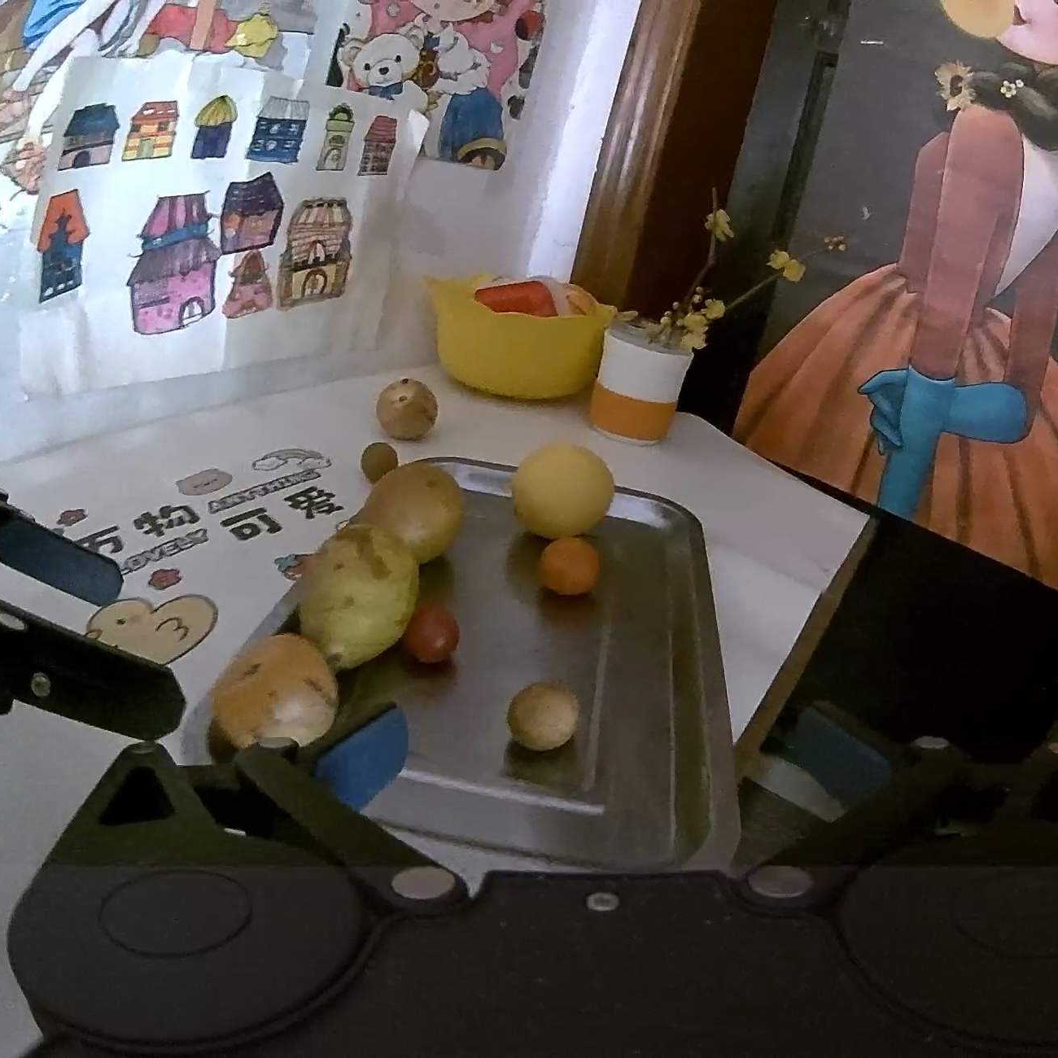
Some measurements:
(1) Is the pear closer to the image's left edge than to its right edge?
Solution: Yes
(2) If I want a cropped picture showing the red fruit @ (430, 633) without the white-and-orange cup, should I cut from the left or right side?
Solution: Right
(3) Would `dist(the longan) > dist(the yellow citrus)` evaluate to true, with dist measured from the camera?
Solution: No
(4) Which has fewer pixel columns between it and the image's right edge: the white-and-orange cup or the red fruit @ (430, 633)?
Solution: The white-and-orange cup
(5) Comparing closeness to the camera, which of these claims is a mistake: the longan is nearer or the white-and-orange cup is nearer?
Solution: The white-and-orange cup is nearer
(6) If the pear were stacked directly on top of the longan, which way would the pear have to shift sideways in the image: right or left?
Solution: Right
